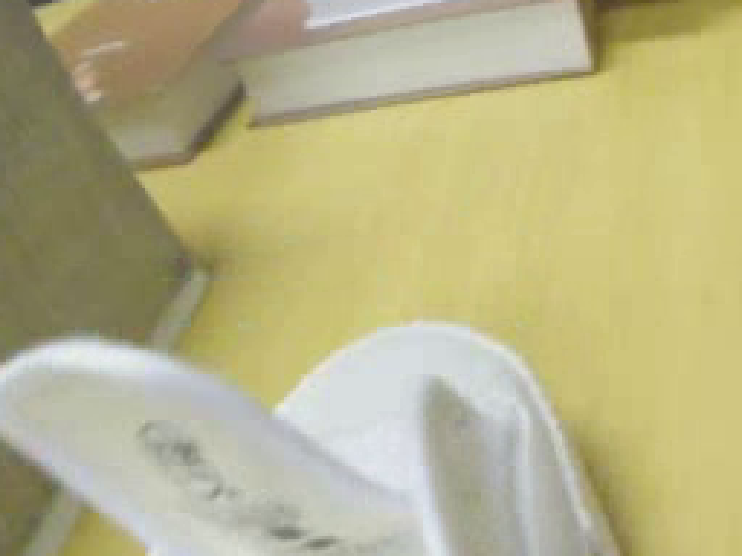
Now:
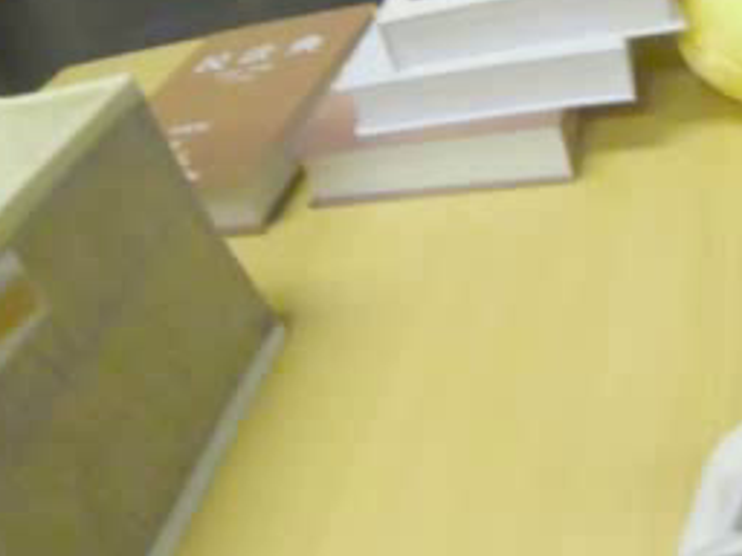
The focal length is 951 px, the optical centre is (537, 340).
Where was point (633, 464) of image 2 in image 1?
[738, 447]
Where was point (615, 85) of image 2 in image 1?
out of view
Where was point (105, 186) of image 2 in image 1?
out of view
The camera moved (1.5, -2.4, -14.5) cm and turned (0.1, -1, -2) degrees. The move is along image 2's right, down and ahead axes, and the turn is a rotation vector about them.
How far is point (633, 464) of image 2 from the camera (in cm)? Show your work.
Match in image 1: (738, 447)
Lens distortion: too large to triangulate
Depth by eye ≈ 37.8 cm
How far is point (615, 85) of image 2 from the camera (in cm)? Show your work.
Match in image 1: out of view, so can't triangulate
Depth by eye ≈ 51.7 cm
